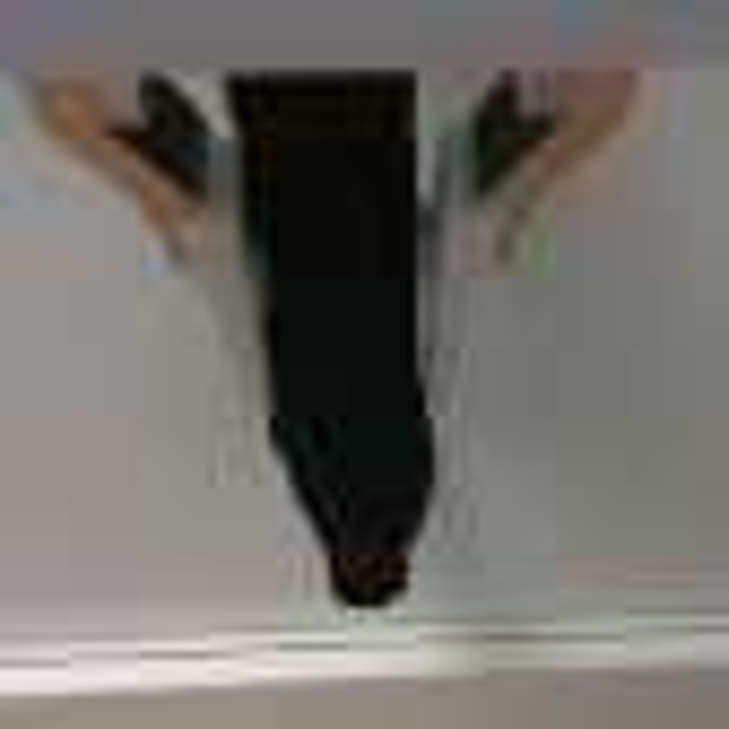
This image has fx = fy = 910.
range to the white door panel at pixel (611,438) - 55.3 cm
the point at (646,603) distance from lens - 61.7 cm
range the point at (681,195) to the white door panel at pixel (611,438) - 15.2 cm
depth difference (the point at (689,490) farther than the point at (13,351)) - 12.1 cm
